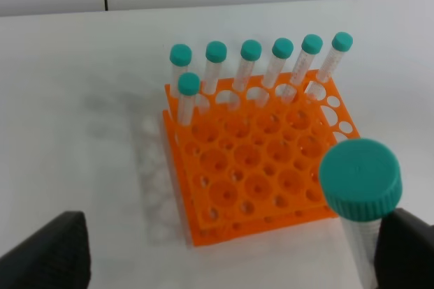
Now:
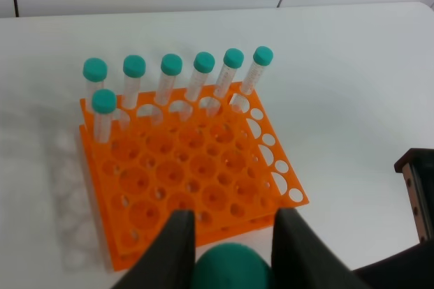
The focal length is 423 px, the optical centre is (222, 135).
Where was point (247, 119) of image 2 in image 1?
[323, 107]
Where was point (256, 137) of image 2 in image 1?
[331, 124]
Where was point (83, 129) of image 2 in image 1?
[166, 114]
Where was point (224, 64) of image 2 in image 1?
[302, 50]
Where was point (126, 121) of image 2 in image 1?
[205, 107]
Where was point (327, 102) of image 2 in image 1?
[407, 91]
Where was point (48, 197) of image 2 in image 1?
[135, 175]
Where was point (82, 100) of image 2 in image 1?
[167, 86]
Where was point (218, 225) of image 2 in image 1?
[294, 209]
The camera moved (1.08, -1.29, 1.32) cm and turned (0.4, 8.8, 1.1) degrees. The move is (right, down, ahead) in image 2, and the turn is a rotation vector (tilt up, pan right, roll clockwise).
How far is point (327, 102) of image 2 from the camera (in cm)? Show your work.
Same point in image 1: (407, 91)
Lens distortion: small
Without the rotation = (407, 91) rotated by (-0.4, -8.8, -1.1) degrees = (333, 93)
Parallax in y = 93 − 102 = -9 px, too small to triangulate
Estimated depth ≈ 64.8 cm
